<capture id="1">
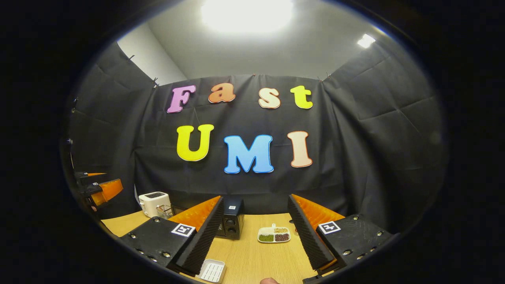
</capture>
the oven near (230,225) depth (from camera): 423 mm.
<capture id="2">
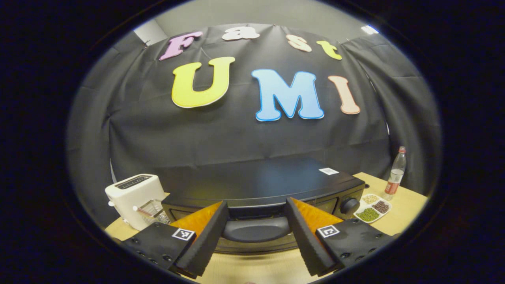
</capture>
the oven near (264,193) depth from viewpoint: 184 mm.
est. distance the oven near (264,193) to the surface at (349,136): 686 mm.
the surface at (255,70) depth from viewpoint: 553 mm.
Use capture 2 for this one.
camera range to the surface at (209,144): 539 mm.
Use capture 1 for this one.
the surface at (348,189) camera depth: 676 mm.
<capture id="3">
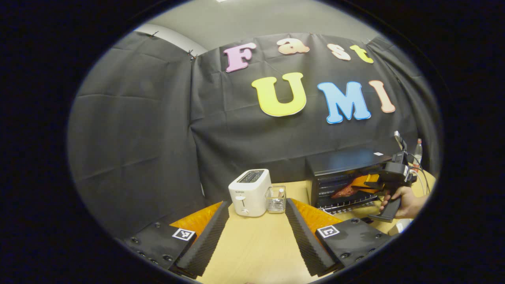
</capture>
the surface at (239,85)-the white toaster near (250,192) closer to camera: The white toaster near (250,192).
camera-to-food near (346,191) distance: 330 mm.
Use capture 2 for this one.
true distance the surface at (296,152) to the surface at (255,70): 520 mm.
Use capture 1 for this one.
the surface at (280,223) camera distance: 581 mm.
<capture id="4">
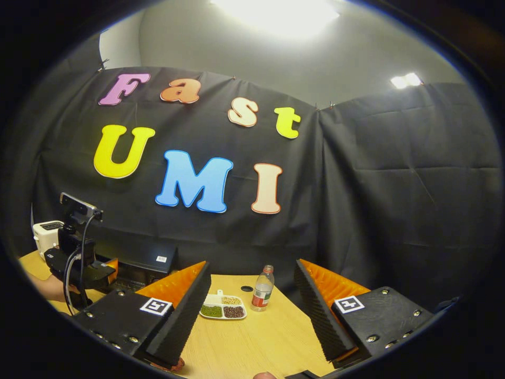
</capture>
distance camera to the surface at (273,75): 1140 mm.
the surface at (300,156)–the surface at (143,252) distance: 973 mm.
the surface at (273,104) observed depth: 1020 mm.
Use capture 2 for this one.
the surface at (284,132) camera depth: 570 mm.
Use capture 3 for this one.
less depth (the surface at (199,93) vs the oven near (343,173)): The oven near (343,173).
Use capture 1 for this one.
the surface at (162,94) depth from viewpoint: 1007 mm.
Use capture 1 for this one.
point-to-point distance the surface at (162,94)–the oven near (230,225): 1464 mm.
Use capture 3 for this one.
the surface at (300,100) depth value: 714 mm.
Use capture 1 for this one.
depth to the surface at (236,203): 574 mm.
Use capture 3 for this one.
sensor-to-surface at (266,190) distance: 492 mm.
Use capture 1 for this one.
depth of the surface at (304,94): 1018 mm.
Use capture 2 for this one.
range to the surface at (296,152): 574 mm.
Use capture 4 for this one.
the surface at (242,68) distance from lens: 1058 mm.
